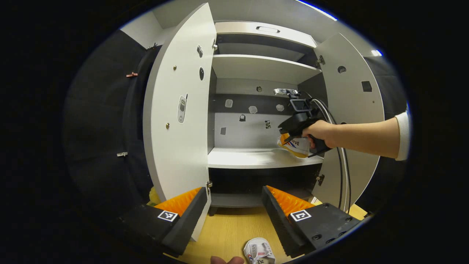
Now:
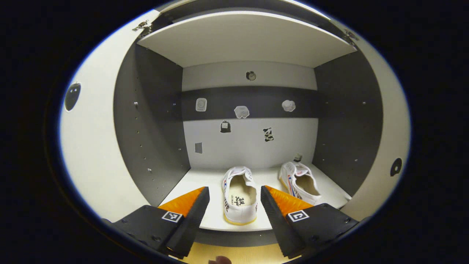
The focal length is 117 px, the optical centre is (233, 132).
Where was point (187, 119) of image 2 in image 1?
[217, 111]
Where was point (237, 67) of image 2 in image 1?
[251, 83]
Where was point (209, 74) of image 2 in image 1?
[235, 85]
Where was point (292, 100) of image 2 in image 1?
[282, 104]
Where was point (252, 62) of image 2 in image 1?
[260, 81]
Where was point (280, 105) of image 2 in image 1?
[275, 107]
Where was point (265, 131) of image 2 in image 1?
[266, 122]
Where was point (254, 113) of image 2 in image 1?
[260, 111]
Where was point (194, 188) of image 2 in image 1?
[222, 153]
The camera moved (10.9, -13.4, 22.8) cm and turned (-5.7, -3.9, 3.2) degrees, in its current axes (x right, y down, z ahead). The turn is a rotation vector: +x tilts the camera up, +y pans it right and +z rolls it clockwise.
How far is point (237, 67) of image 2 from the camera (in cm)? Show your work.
Same point in image 1: (251, 83)
Lens distortion: too large to triangulate
Estimated depth ≈ 33.5 cm
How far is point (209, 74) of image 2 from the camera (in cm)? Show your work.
Same point in image 1: (235, 85)
Lens distortion: too large to triangulate
Estimated depth ≈ 34.2 cm
